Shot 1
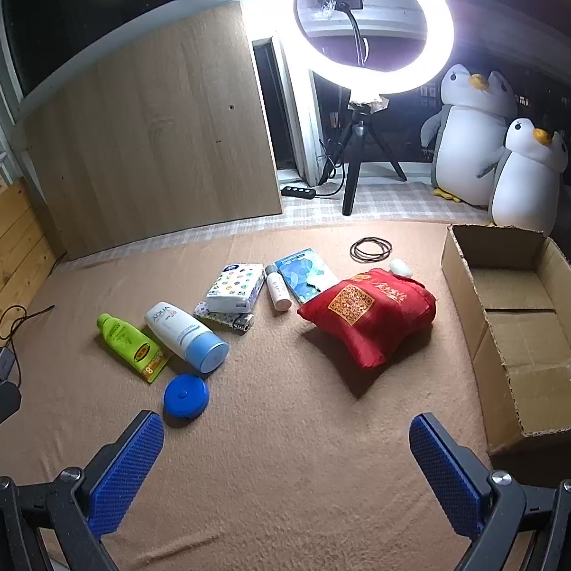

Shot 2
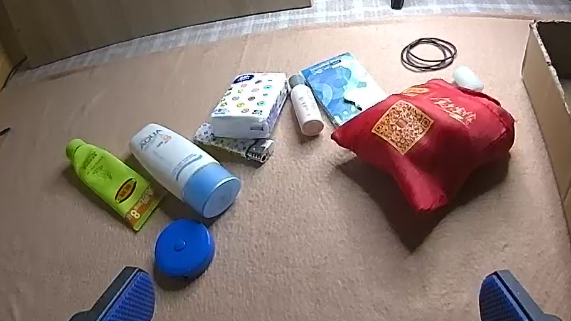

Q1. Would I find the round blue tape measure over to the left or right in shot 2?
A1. left

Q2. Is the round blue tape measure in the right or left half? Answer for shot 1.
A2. left

